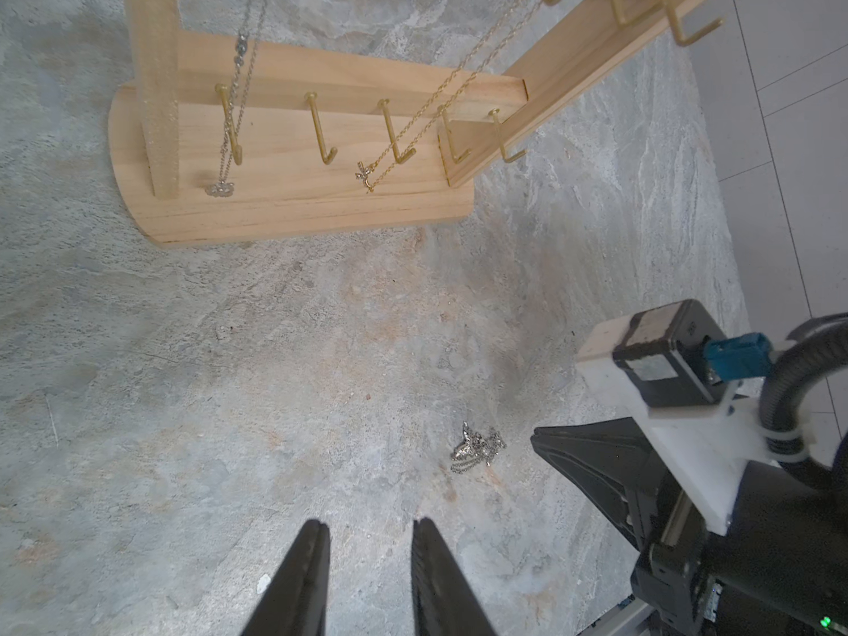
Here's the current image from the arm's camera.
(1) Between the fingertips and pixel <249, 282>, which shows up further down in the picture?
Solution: the fingertips
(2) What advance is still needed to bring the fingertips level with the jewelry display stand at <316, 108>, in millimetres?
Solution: ~135 mm
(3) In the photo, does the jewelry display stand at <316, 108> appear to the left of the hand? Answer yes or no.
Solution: yes
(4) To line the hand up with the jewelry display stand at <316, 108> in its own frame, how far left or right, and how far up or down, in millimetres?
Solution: left by 25 mm and up by 89 mm
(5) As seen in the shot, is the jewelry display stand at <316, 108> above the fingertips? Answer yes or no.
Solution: yes
